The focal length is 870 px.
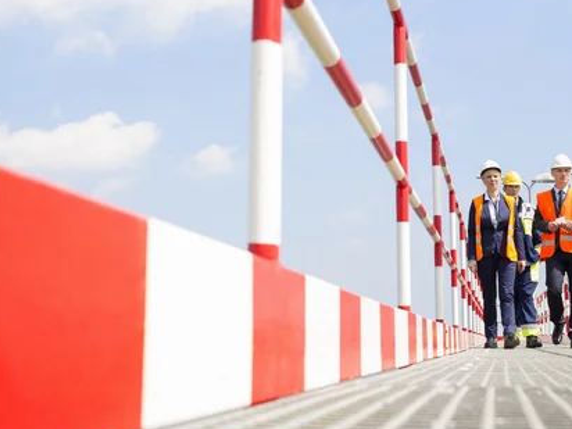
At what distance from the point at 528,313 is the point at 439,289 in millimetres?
2374

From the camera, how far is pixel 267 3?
1.90 meters

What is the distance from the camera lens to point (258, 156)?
6.07ft

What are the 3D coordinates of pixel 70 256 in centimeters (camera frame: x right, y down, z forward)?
(-24, 5, 99)

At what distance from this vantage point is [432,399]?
1.71 m

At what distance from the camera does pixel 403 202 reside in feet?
12.5

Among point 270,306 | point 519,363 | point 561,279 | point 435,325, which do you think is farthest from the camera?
point 561,279

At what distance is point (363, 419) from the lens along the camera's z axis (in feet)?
4.42

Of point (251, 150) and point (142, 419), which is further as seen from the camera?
point (251, 150)

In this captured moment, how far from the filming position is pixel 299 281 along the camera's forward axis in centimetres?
200

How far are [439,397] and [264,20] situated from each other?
0.87 m

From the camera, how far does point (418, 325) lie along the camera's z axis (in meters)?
4.49

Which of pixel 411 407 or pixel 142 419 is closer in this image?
pixel 142 419

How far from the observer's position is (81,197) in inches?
39.8

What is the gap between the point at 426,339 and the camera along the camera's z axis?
4.91 metres

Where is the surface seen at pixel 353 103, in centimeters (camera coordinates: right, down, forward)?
(21, -35, 272)

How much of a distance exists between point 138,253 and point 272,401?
0.66m

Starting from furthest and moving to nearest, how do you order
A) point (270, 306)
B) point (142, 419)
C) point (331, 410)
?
point (270, 306) → point (331, 410) → point (142, 419)

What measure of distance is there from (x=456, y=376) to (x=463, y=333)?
19.8 ft

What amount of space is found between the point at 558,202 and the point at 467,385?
6010mm

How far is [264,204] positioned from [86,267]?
84 centimetres

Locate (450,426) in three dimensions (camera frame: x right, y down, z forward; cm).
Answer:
(24, 30, 125)
